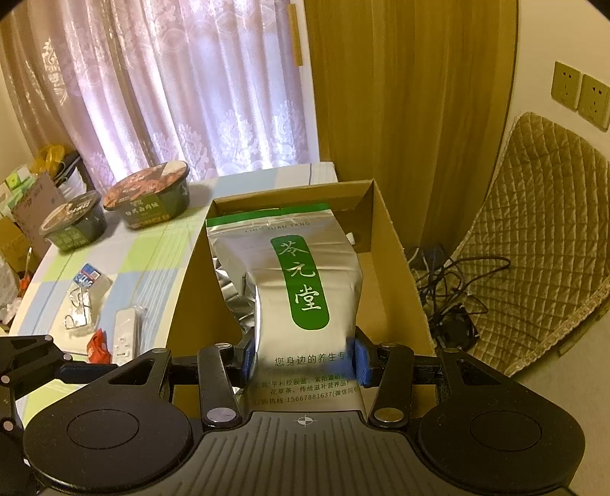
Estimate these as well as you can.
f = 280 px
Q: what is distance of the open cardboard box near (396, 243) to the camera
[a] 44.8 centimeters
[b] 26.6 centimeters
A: [b]
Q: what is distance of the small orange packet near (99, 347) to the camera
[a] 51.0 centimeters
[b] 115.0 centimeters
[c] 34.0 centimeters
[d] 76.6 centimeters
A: [c]
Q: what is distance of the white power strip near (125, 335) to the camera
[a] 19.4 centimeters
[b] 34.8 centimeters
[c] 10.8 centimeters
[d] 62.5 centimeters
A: [b]
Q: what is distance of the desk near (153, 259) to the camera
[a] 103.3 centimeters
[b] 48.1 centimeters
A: [b]
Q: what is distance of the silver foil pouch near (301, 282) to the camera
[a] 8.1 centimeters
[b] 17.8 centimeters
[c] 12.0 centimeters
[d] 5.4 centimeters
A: [c]
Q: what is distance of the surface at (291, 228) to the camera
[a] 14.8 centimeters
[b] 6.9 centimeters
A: [a]
